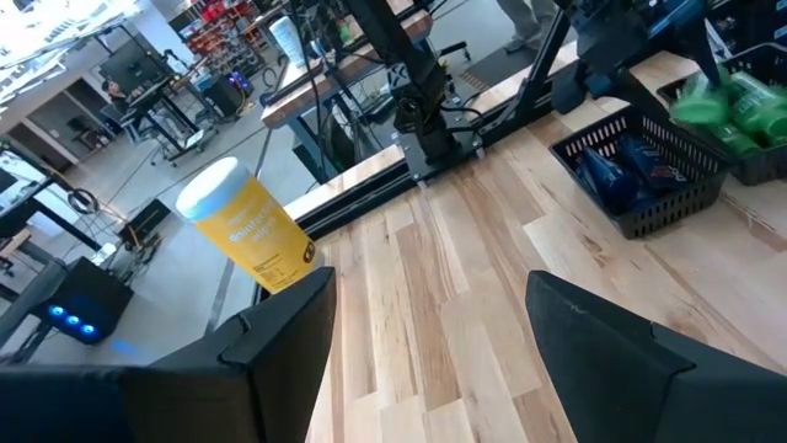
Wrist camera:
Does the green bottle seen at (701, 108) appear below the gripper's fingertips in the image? No.
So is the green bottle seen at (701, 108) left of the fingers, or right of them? From what I can see, right.
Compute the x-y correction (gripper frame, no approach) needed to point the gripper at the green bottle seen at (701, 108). You'd move 28.6 cm to the right and 3.1 cm up.
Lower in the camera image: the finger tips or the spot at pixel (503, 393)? In the camera image, the spot at pixel (503, 393) appears lower than the finger tips.
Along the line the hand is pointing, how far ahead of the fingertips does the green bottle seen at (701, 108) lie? That'd be 30.5 cm.
